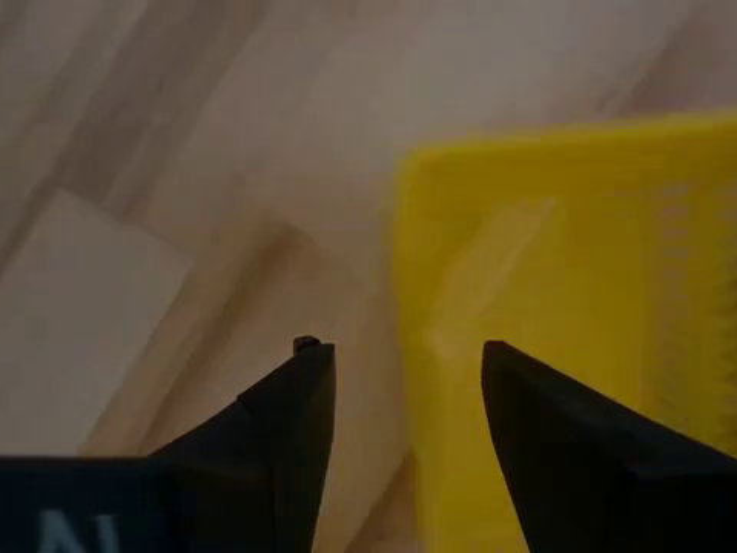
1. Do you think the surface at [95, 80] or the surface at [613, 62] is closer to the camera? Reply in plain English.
Comparing how far the surface at [95, 80] and the surface at [613, 62] are from the camera, the nearer is the surface at [95, 80].
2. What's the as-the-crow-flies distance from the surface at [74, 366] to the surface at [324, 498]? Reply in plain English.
In the real scene, the surface at [74, 366] and the surface at [324, 498] are separated by 3.5 in, point to point.
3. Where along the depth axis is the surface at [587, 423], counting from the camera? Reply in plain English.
The surface at [587, 423] appears at a camera distance of 2.7 in.
